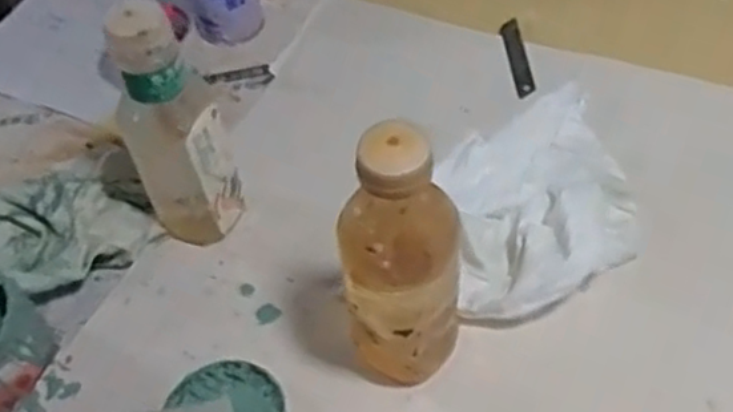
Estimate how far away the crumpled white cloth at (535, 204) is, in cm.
66.0
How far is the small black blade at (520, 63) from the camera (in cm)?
78.8
